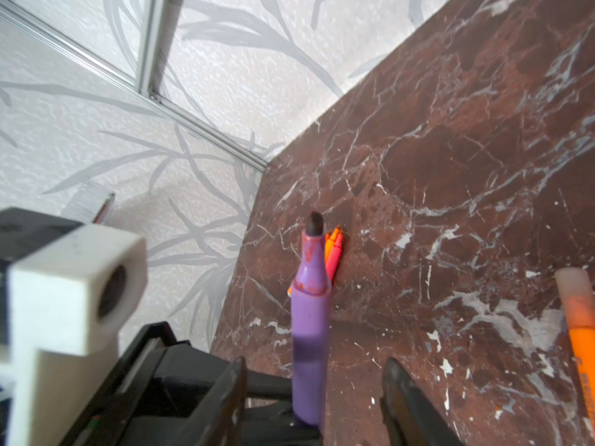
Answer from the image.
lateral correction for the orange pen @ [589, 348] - right
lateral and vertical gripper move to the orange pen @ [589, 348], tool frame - 16.2 cm to the right; 3.7 cm down
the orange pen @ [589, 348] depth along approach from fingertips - 3.6 cm
